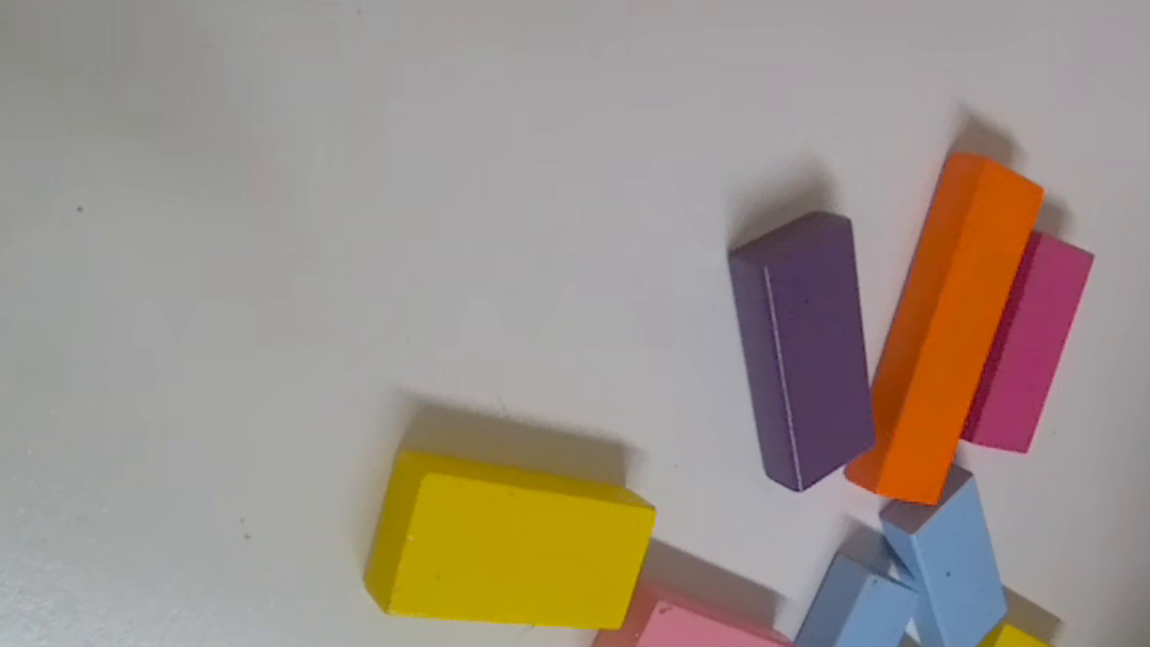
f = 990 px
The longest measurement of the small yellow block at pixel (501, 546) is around 6.0 cm.
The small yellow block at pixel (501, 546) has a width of 3.1 cm.
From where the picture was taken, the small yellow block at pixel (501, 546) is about 20.9 cm away.
